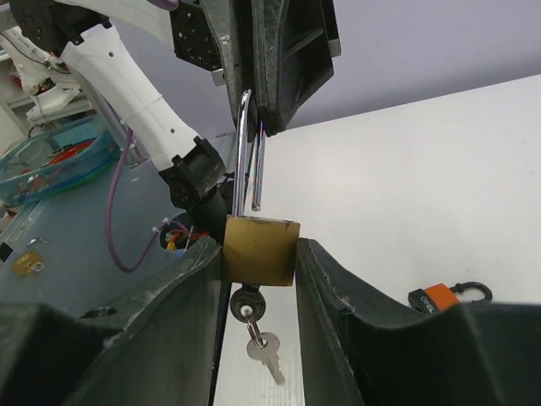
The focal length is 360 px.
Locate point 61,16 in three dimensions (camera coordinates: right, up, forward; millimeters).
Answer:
(-237, 212, 400)

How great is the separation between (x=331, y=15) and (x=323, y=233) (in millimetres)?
376

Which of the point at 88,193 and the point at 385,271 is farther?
the point at 88,193

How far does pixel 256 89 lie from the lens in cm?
14.9

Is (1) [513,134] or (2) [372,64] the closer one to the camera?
(1) [513,134]

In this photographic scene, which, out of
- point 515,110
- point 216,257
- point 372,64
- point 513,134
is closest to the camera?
point 216,257

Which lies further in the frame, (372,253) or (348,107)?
(348,107)

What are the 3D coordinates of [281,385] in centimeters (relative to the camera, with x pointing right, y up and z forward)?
(1.2, -19.6, 39.0)

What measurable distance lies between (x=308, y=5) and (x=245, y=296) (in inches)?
5.77

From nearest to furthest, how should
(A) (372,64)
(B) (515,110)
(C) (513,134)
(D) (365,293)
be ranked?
(D) (365,293)
(C) (513,134)
(B) (515,110)
(A) (372,64)

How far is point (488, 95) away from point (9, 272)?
97.2 cm

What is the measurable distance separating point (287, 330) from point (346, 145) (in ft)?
1.245

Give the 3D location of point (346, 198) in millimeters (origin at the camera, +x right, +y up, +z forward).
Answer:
(120, 7, 577)

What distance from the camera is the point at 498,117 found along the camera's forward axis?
2.024 feet

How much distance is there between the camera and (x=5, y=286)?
26.00 inches

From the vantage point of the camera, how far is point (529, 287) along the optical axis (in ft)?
1.291

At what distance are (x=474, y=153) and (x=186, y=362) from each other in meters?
0.607

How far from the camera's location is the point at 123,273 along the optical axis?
1.950 feet

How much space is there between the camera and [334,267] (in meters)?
0.105

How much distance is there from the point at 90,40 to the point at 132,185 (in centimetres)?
41.4

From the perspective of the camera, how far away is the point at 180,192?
0.534m

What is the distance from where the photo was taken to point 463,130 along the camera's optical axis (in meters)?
0.618

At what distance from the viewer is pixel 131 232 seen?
66.9 cm
